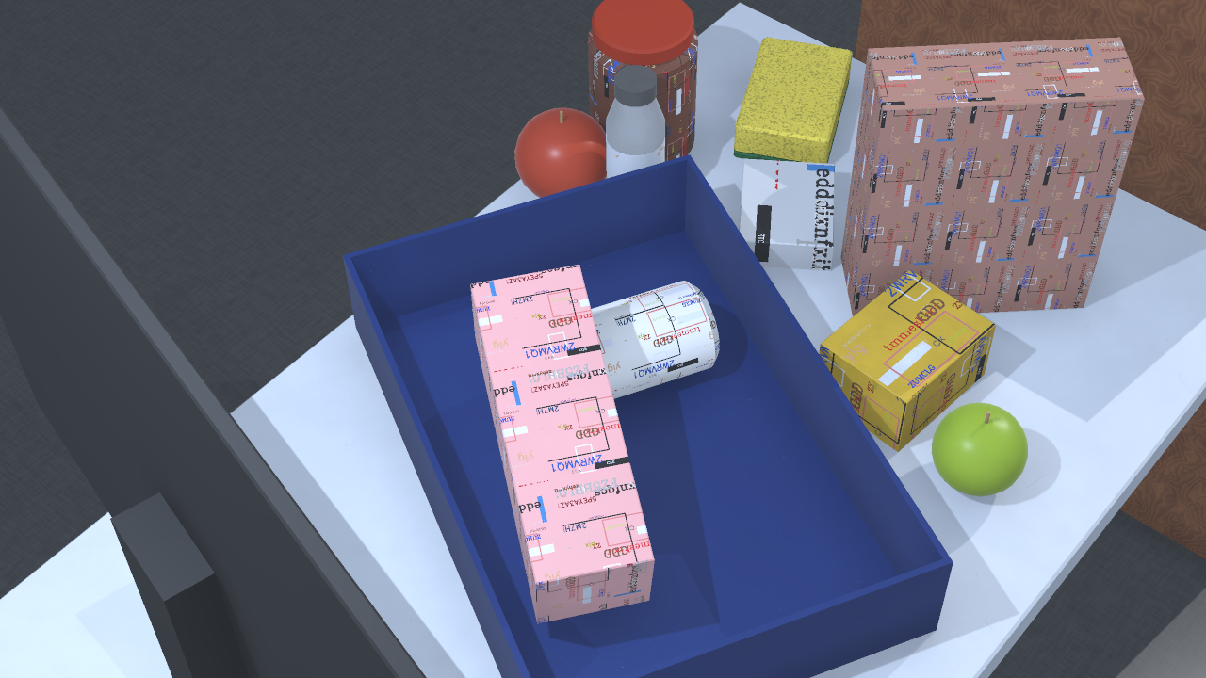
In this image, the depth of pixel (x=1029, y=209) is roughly 1.165m.
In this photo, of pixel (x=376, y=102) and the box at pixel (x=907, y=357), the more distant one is pixel (x=376, y=102).
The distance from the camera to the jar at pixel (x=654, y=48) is 1.251m.
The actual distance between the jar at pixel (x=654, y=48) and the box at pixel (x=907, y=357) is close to 0.296m.
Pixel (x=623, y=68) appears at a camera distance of 1.223m.
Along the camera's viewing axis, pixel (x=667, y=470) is 1.150m out.
